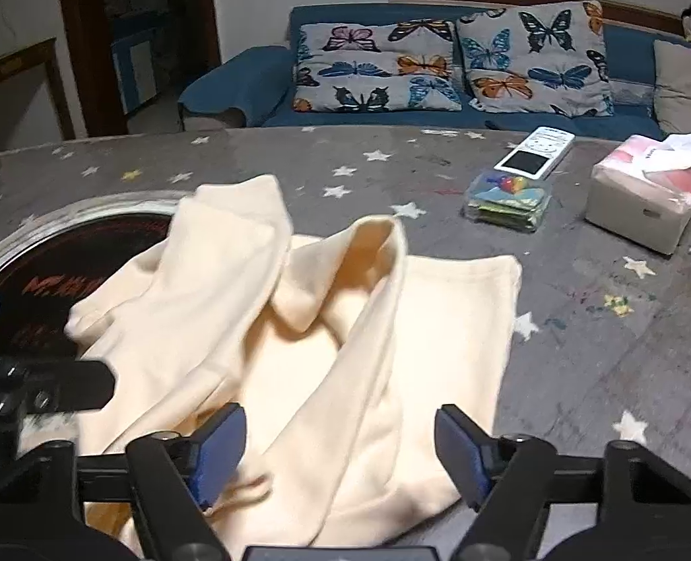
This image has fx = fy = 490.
1. I want to know how far the star-patterned table located at column 669, row 365 is from the point at column 513, row 218.
175 millimeters.
2. Does the point at column 676, row 294 or the star-patterned table located at column 669, row 365 sit farther from the camera?
The point at column 676, row 294.
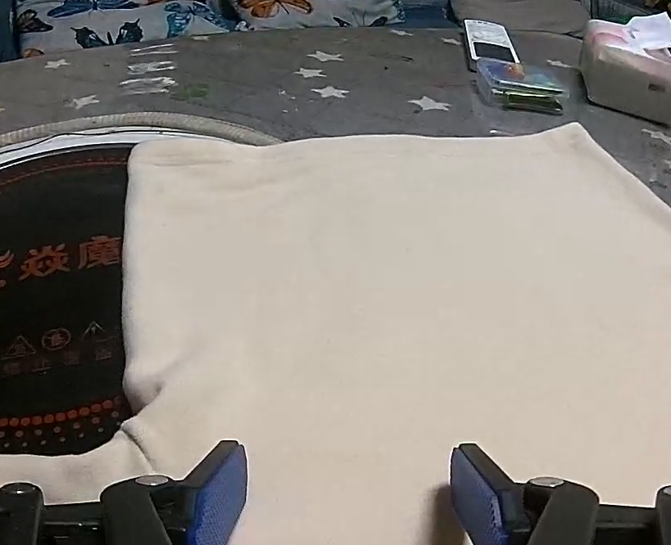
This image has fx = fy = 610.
3. I want to know how far the point at column 269, row 544 is from the tissue box located at column 633, row 77.
468 millimeters.
4. Does the tissue box located at column 633, row 77 or the point at column 400, row 371 sit farther from the camera?
The tissue box located at column 633, row 77.
